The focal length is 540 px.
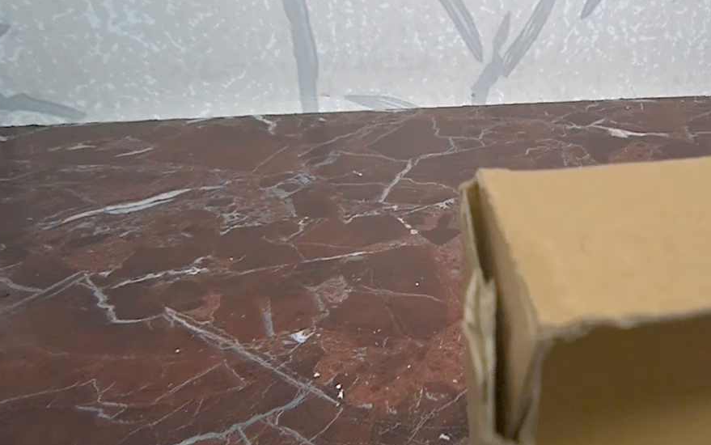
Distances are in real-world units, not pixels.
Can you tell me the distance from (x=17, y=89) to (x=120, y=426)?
0.517 m

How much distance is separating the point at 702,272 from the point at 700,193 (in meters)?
0.020

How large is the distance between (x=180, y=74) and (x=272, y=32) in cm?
11.3

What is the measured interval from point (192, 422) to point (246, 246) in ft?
0.490

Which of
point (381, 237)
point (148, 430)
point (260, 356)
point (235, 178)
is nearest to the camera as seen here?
point (148, 430)

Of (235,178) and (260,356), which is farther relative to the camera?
(235,178)

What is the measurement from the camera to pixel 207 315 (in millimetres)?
369

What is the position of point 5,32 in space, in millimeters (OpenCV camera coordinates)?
(-346, -187, 675)

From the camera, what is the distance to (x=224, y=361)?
334 mm

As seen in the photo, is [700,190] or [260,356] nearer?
[700,190]

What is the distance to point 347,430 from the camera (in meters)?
0.279

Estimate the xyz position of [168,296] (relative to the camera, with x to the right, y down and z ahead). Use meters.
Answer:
(-0.110, 0.043, 0.392)

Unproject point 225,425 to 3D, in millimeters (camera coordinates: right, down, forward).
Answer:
(-58, 91, 296)

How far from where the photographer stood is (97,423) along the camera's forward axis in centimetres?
31.2

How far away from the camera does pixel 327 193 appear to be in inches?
19.05

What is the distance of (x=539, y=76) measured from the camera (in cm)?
65.0

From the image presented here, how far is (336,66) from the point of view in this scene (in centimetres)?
66.6

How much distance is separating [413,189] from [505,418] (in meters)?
0.412

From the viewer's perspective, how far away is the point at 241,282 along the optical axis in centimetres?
39.2

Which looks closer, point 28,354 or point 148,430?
point 148,430

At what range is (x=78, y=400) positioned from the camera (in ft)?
1.073

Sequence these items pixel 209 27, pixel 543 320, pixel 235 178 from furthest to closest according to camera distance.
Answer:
1. pixel 209 27
2. pixel 235 178
3. pixel 543 320

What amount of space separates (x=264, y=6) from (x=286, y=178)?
9.04 inches
